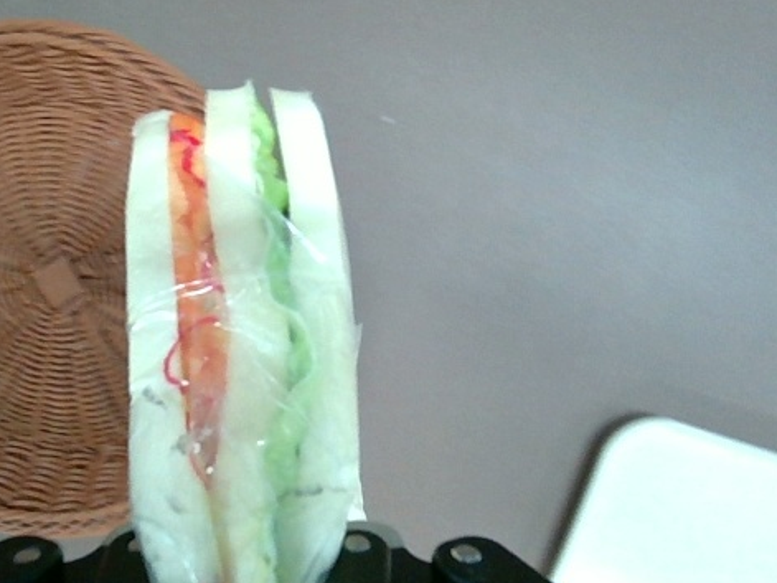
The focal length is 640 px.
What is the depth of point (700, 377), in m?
0.389
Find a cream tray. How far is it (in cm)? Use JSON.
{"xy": [716, 542], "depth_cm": 39.9}
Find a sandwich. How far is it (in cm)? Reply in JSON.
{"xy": [241, 360], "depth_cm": 11.1}
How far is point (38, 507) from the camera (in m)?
0.381
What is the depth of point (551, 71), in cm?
37.4
